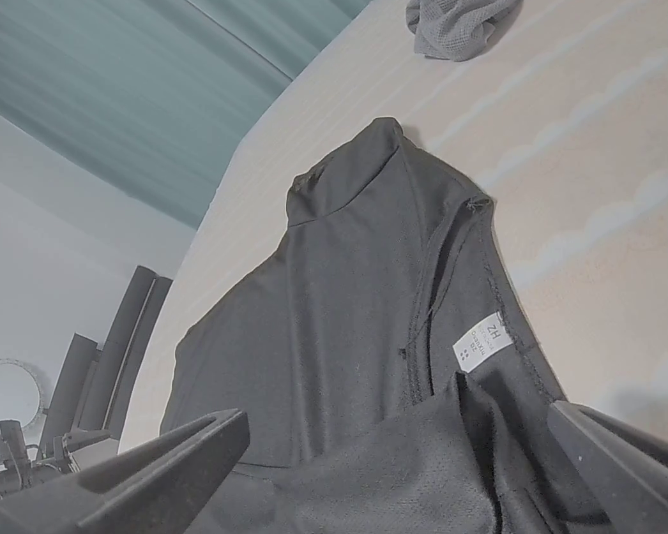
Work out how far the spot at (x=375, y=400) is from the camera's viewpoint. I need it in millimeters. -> It's 191 millimetres away.
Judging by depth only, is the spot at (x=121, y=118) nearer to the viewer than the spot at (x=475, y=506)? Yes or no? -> No
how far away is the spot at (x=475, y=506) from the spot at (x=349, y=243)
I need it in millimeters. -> It comes to 221 millimetres.
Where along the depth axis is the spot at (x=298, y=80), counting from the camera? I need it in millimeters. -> I'd estimate 1191 millimetres.
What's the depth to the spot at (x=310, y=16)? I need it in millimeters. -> I'd estimate 1320 millimetres.
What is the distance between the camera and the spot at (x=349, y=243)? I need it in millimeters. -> 291 millimetres, roughly.
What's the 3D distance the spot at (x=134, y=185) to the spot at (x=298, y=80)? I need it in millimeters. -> Around 1860 millimetres, point to point.
